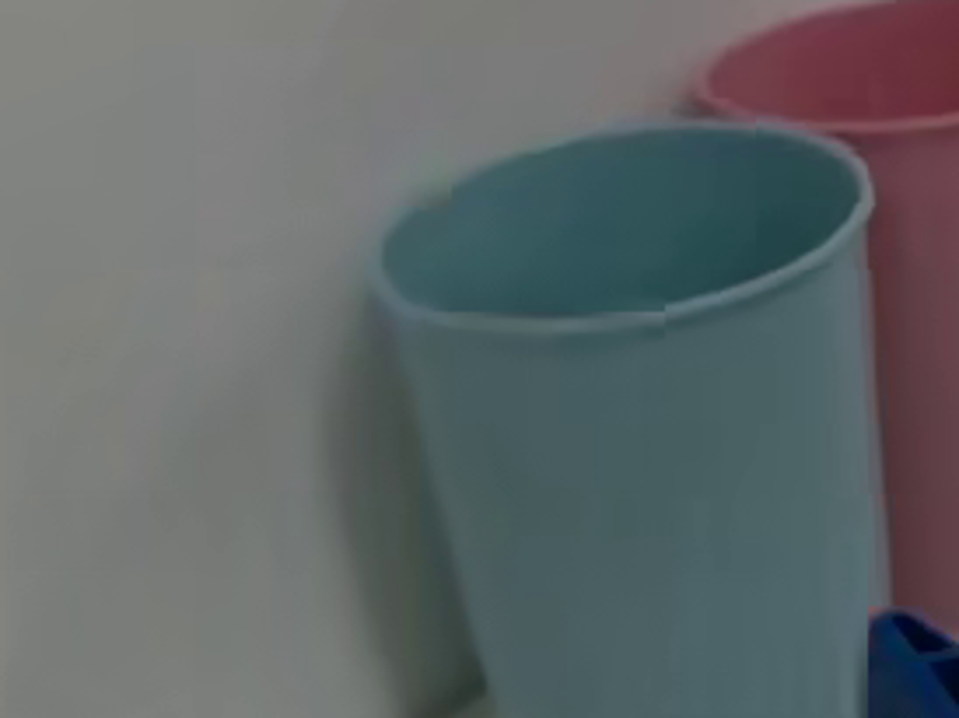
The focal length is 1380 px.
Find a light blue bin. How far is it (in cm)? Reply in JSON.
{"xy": [652, 429], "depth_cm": 40.3}
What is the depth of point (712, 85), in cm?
57.5
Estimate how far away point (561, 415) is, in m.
0.406
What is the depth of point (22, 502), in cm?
46.1
